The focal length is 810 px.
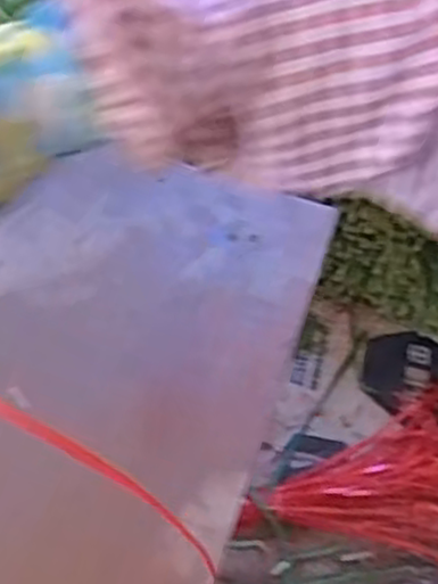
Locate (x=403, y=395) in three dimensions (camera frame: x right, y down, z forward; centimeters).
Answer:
(19.4, 10.8, 88.4)

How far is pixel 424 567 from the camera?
78.2cm

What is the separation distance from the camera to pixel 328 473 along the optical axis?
82.0cm

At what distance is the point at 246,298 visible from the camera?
0.48 meters

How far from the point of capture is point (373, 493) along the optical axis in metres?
0.81

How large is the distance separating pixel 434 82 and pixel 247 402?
21.9 cm

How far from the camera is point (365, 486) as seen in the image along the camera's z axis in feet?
2.65

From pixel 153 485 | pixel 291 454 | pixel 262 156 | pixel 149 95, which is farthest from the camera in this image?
pixel 291 454

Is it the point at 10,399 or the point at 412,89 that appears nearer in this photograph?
the point at 412,89

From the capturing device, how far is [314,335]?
0.93 metres

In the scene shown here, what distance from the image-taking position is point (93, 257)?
486 mm

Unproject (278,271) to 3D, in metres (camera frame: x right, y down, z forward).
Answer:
(0.035, -0.013, 0.492)

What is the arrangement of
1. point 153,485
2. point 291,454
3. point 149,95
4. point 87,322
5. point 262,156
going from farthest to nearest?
point 291,454
point 87,322
point 153,485
point 262,156
point 149,95

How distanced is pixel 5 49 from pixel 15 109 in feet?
0.07

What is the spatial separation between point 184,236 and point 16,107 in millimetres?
242

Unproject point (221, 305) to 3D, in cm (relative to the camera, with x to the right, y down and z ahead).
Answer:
(0.1, 0.8, 47.7)

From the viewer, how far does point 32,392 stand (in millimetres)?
434

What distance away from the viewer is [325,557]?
31.04 inches

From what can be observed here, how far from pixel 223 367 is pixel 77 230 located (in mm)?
126

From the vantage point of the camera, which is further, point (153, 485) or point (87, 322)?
point (87, 322)

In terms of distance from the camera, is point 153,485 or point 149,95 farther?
point 153,485

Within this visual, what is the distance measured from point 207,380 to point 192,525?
7.9 cm

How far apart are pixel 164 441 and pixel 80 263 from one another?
12.2cm
